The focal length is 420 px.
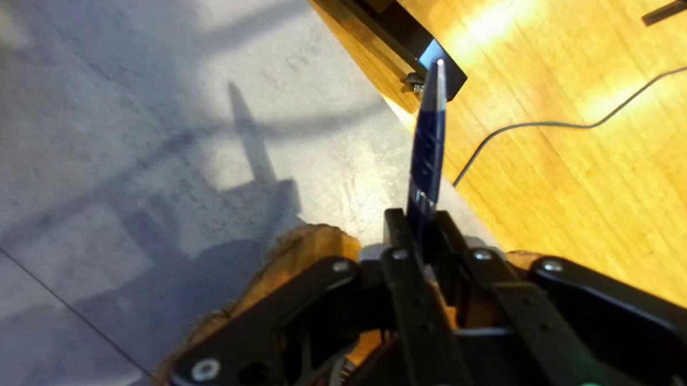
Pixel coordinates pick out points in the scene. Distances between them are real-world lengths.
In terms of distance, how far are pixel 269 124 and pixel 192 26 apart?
7.1 cm

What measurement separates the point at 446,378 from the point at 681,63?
176.9 cm

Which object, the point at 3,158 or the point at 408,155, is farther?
the point at 408,155

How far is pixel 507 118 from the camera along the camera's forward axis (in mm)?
1246

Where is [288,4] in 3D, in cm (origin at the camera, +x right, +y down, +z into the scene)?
(-3.4, -11.6, 25.8)

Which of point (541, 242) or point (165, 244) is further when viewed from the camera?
point (541, 242)

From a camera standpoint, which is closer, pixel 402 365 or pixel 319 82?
pixel 402 365

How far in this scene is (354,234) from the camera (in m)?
0.28

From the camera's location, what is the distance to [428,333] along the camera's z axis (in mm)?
87

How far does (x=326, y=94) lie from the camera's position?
26.6 cm

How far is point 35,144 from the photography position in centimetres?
22.3

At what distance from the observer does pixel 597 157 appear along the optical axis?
1340 millimetres

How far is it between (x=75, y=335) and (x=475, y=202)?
1134 millimetres

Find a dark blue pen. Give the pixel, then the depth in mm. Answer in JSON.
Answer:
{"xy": [428, 135], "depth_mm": 150}

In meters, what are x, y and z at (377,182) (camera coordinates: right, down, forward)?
(0.023, -0.007, 0.280)

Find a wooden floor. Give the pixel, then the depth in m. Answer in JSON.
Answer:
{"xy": [544, 175], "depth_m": 1.291}

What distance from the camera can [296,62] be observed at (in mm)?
260

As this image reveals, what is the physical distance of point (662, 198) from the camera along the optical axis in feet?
4.67

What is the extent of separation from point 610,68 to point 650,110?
0.22 metres
